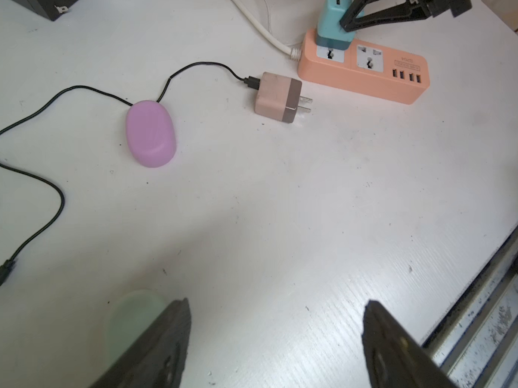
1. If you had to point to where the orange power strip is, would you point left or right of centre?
right
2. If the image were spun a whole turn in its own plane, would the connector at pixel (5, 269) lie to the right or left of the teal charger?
left
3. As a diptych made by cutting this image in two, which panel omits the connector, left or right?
right
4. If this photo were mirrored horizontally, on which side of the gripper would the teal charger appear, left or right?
left
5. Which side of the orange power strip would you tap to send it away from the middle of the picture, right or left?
left
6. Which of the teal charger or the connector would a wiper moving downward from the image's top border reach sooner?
the teal charger
